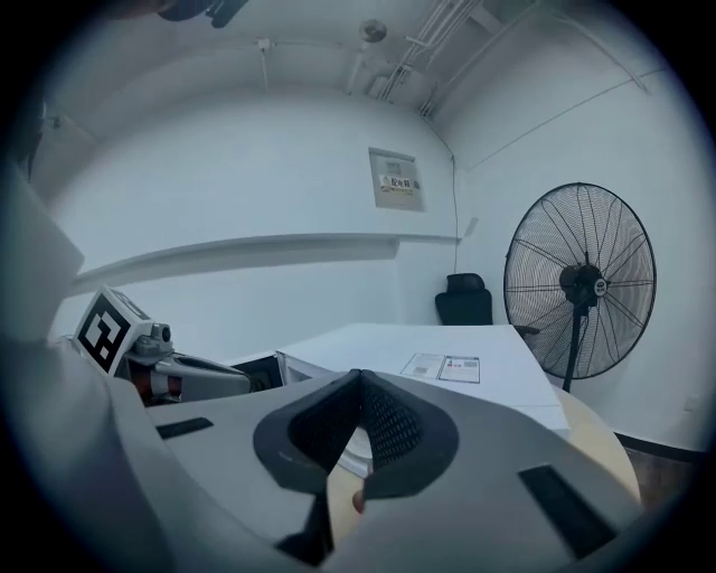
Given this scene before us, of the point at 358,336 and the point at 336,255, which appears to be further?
the point at 336,255

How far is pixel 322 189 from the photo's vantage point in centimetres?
103.5

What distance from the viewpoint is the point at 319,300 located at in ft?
3.790

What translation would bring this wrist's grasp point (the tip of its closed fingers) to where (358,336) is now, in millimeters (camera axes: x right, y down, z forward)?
(4, 62, 285)

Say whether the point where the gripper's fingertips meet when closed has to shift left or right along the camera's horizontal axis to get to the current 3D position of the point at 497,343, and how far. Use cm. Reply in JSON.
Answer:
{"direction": "right", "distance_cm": 23.4}

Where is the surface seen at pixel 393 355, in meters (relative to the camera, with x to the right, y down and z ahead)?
(0.053, 0.108, 0.258)

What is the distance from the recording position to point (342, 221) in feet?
3.512

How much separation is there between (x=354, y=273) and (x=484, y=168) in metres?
1.469

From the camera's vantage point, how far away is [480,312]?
3.942 feet

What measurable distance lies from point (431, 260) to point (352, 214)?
2.393 feet

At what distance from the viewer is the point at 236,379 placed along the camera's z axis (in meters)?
0.144

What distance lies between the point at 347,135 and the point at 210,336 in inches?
71.61

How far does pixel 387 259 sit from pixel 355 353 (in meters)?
1.105

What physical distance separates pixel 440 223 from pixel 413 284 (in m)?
0.594

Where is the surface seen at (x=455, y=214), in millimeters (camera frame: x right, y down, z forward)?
(892, -683, 1380)

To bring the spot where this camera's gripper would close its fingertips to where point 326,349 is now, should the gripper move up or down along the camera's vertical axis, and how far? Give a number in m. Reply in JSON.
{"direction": "down", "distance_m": 0.067}

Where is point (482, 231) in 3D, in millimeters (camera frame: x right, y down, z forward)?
(1068, -493, 1244)

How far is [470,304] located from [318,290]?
1175mm

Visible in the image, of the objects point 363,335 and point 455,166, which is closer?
point 363,335

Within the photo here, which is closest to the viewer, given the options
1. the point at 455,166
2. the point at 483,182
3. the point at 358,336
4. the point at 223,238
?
the point at 358,336

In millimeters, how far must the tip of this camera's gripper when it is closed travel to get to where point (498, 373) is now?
177

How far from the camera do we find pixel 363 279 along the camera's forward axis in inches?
49.22

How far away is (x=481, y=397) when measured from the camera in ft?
0.397

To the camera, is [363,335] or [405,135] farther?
[405,135]

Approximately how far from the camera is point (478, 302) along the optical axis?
1.208 m

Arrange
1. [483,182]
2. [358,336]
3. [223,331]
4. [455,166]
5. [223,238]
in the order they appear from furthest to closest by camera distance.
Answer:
1. [455,166]
2. [483,182]
3. [223,331]
4. [223,238]
5. [358,336]

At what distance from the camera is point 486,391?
0.128m
